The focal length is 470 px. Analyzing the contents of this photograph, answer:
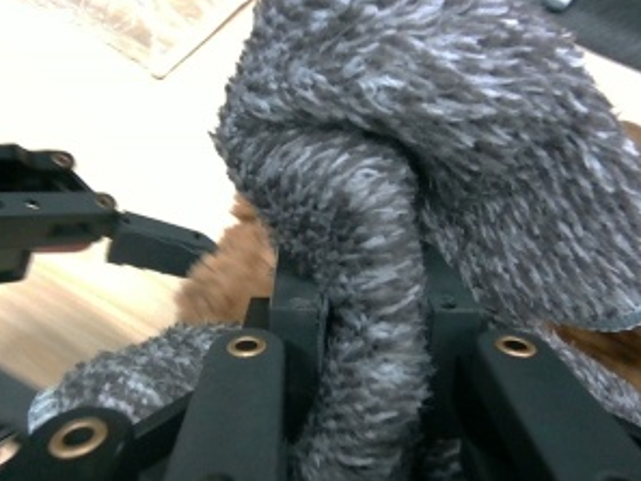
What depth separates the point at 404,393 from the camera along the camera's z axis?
74 mm

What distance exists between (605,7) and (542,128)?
1.806 m

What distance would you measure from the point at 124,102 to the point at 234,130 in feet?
0.891

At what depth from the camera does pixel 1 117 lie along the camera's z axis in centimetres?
30.4

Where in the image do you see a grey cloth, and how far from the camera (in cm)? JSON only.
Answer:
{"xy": [458, 167], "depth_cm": 8.1}

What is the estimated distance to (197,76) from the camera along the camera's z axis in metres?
0.334

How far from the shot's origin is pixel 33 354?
234 millimetres

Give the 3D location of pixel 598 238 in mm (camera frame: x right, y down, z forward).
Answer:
(50, 0, 84)

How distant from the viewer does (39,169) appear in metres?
0.165

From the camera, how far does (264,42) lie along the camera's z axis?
81mm

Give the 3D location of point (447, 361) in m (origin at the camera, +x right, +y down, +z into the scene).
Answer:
(0.021, 0.020, 0.078)

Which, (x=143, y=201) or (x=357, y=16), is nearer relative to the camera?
(x=357, y=16)

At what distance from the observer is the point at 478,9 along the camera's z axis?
0.076 meters

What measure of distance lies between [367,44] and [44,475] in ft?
0.241

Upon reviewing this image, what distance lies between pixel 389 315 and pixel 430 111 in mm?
34

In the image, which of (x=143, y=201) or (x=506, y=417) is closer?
(x=506, y=417)

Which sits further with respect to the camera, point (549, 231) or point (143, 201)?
point (143, 201)

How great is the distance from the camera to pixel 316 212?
8.0 centimetres
